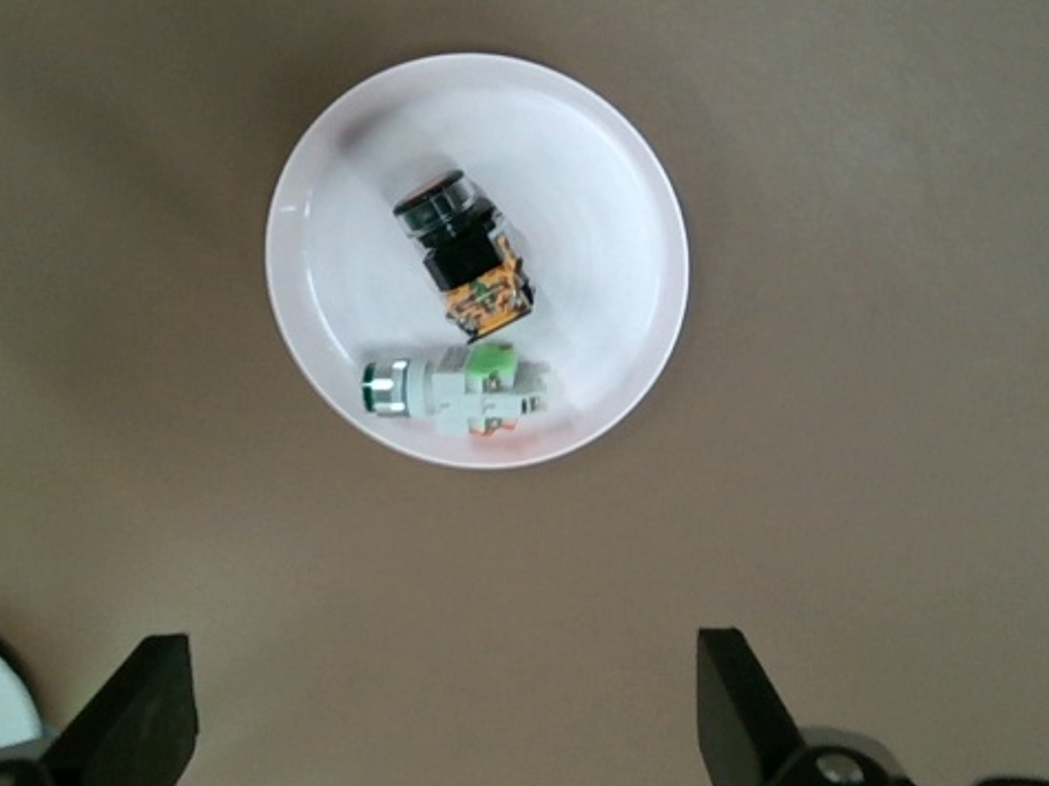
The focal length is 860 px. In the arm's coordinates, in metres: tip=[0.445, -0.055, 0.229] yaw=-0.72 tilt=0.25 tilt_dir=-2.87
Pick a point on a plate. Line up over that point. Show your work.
Plate: at (576, 184)
Spot straight below the gripper: (542, 301)
Offset right in the picture ≈ 0.015 m
Offset up in the picture ≈ 0.051 m
Picture right, in the arm's axes = (cos(yaw), sin(yaw)) = (cos(-0.72), sin(-0.72)) = (0.752, -0.659)
Picture up, in the arm's axes = (-sin(yaw), cos(yaw)) = (0.659, 0.752)
Move = offset right · picture right + offset up · picture up = 0.015 · (0.752, -0.659) + 0.051 · (0.659, 0.752) = (0.045, 0.028) m
Goal = tip + move = (0.445, -0.055) + (0.045, 0.028) = (0.490, -0.027) m
Distance to move = √(0.045² + 0.028²) = 0.053 m
Lined up already (within 0.02 m)? 0.053 ≥ 0.02, so no
